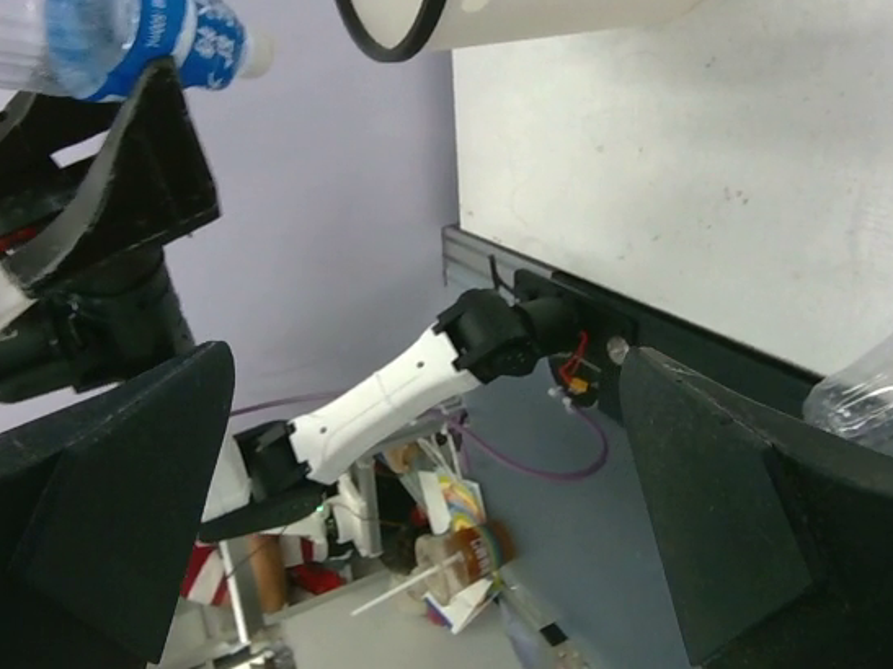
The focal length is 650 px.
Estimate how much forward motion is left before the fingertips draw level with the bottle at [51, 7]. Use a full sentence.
To be level with the bottle at [51, 7], the gripper must still advance 0.134 m.

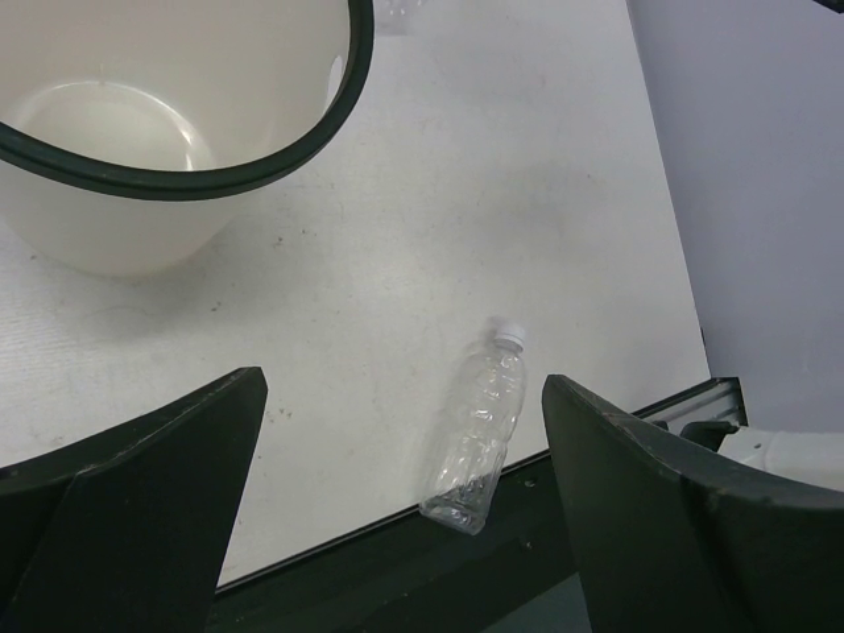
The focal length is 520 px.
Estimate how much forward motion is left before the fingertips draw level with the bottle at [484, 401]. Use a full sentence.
To be level with the bottle at [484, 401], the gripper must still advance 0.189 m.

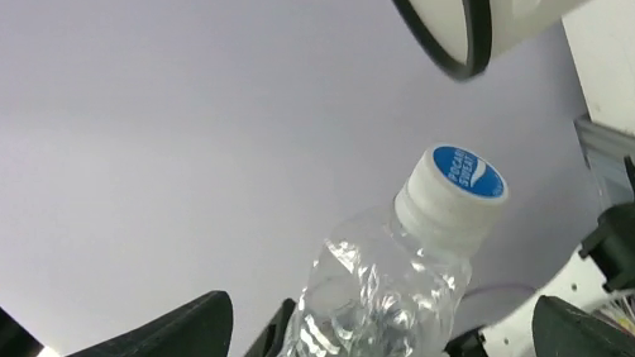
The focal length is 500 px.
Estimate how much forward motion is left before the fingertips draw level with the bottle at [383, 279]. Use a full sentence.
To be level with the bottle at [383, 279], the gripper must still advance 0.033 m.

